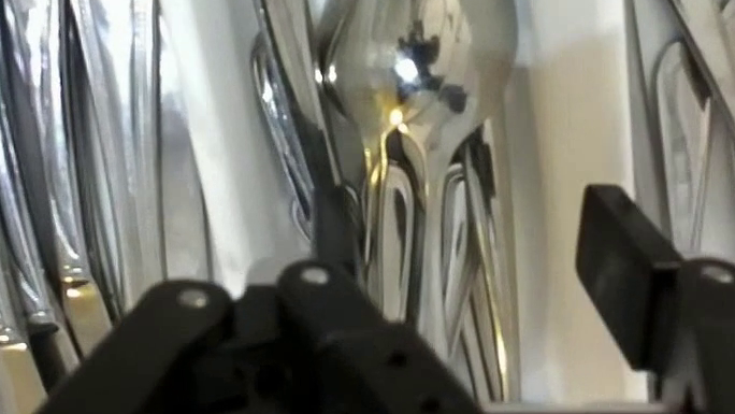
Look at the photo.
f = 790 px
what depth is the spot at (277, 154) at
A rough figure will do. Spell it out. twenty-one centimetres
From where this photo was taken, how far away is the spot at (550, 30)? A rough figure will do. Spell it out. twenty centimetres
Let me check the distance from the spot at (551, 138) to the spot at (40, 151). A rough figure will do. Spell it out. thirteen centimetres
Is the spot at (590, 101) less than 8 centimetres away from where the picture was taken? no
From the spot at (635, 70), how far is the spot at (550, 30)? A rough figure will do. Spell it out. three centimetres
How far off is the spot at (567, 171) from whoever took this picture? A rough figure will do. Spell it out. twenty-one centimetres
